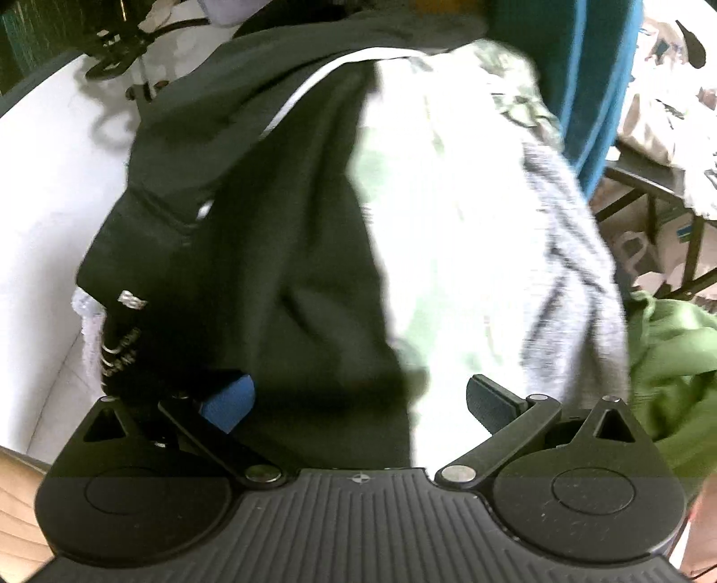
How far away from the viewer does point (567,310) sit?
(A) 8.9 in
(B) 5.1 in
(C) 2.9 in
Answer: (A)
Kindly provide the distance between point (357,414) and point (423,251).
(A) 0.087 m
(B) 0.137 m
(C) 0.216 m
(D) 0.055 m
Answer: (A)
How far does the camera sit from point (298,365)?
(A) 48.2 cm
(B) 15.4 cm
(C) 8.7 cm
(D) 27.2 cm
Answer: (B)
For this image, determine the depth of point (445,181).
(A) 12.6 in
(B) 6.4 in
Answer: (B)
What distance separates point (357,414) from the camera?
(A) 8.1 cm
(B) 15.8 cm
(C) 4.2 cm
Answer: (B)
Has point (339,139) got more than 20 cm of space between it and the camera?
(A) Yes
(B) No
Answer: (B)
